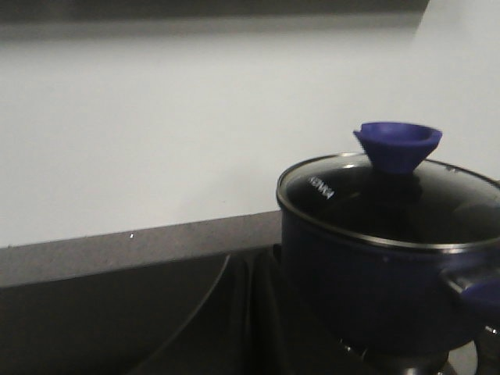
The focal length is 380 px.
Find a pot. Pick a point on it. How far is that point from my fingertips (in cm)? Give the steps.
Where the fingertips would meet: at (249, 281), depth ≈ 11.6 cm
Pot: at (391, 244), depth ≈ 21.9 cm
Ahead = object depth − fingertip depth = 21.9 − 11.6 = 10.3 cm
Right of the fingertips ≈ 8.0 cm
Down from the fingertips ≈ 0.8 cm
Straight-line distance = √(ahead² + right² + down²) = √(10.3² + 8.0² + 0.8²) = 13.1 cm
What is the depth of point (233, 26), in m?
0.479
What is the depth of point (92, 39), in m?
0.440
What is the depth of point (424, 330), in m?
0.238
